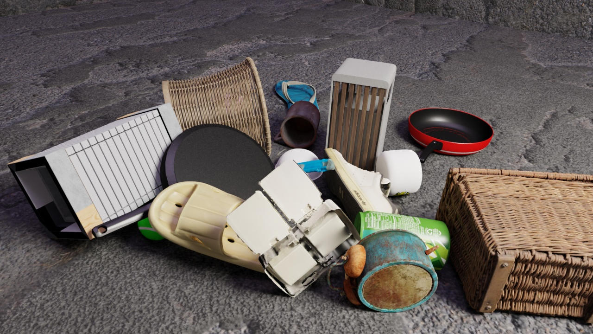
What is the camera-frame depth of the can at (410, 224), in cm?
70.0
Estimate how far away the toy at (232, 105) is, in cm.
120.6
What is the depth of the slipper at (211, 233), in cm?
67.2
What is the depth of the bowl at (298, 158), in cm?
95.9
